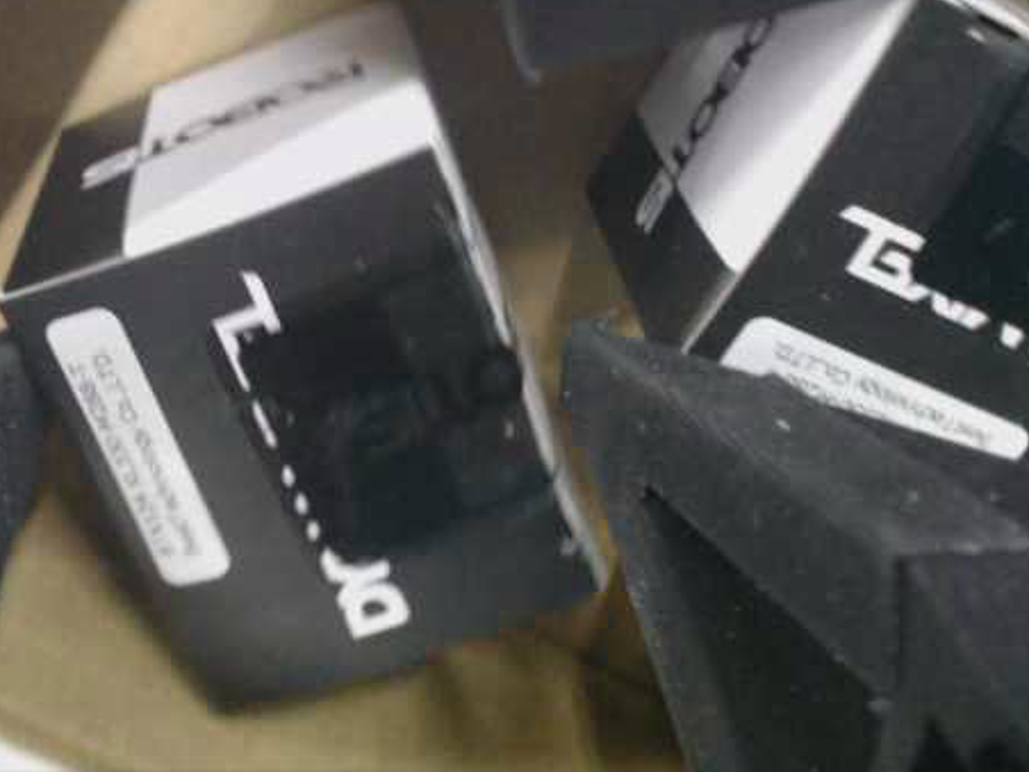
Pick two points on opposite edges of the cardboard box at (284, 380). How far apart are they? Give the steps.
Physical span ≈ 7.8 cm
Edges: (172, 85), (394, 668)
Span in pixels = √((394 − 172)² + (668 − 85)²) = 624 px
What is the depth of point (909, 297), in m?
0.153
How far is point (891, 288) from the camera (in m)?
0.152
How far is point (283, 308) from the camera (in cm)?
15.4
